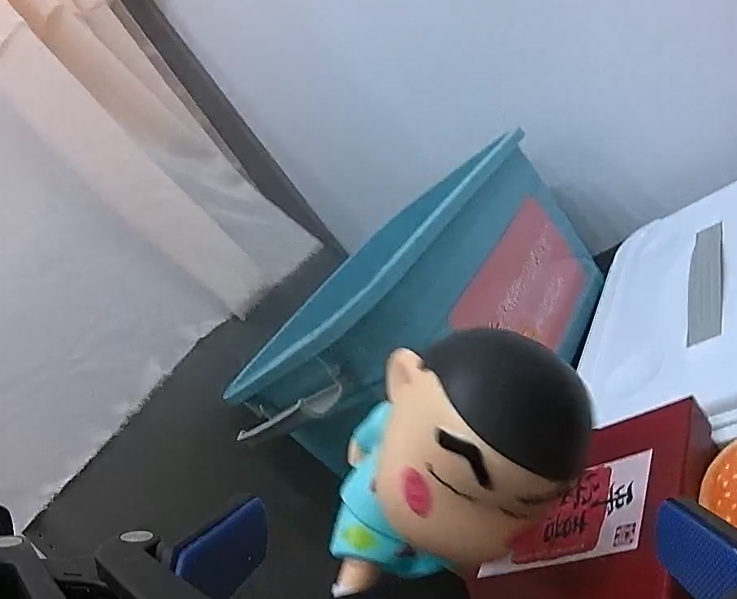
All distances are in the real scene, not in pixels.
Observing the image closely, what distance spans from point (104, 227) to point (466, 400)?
1.400 feet

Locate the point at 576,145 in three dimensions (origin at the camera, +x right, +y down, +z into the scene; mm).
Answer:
(182, -142, 509)

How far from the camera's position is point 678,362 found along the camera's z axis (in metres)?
0.290

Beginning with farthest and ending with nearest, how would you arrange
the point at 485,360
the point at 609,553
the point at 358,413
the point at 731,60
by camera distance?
the point at 731,60, the point at 358,413, the point at 609,553, the point at 485,360

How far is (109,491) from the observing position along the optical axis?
0.365 metres

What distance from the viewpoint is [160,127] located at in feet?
1.890

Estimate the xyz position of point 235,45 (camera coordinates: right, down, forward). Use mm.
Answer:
(-156, -283, 626)

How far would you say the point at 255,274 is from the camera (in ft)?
1.694

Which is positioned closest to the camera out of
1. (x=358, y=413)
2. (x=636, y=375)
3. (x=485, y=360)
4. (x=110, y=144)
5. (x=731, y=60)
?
(x=485, y=360)

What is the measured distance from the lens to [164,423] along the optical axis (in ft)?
1.371

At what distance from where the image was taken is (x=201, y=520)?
0.386m

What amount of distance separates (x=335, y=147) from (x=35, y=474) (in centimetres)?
44.3

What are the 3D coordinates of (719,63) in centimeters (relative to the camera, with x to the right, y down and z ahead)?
(27.2, -20.0, 40.1)

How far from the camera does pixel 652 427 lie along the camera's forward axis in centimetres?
23.2

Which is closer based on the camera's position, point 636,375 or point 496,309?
point 636,375

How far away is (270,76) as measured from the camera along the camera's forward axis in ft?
2.057

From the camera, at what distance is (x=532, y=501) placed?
0.152 meters

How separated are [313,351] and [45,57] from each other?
0.416 meters

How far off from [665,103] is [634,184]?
0.272ft

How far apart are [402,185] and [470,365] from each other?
487 mm

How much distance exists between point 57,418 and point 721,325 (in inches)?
16.65

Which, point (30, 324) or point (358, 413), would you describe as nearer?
point (358, 413)

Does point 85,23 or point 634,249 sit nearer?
point 634,249
